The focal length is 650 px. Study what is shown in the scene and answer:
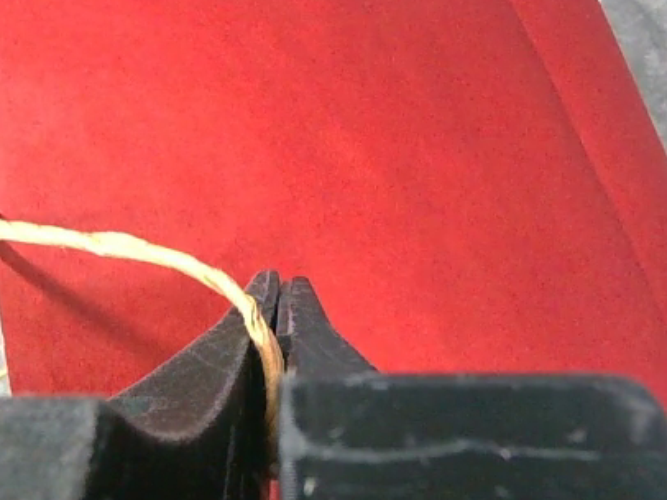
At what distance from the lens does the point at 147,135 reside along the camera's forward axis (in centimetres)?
18.7

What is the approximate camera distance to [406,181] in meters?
0.217

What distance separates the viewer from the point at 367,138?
0.217 metres

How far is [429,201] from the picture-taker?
218 mm

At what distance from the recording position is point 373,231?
0.205 meters

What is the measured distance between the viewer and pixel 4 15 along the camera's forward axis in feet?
0.628

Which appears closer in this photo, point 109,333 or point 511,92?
point 109,333

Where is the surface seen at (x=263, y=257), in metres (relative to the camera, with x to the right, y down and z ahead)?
(-0.020, 0.002, 0.186)

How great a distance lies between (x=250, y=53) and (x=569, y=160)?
129 mm

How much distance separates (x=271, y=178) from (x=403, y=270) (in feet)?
0.164

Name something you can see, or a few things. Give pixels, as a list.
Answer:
- handle [99,245]

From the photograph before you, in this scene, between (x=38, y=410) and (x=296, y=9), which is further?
(x=296, y=9)

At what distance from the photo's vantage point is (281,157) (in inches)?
7.93

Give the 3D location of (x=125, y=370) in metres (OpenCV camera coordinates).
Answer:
(-0.051, 0.029, 0.158)

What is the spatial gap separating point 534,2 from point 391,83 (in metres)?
0.098

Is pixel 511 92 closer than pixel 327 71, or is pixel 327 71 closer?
pixel 327 71

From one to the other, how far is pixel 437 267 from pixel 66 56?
5.25 inches

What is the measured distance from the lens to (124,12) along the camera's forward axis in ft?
0.668
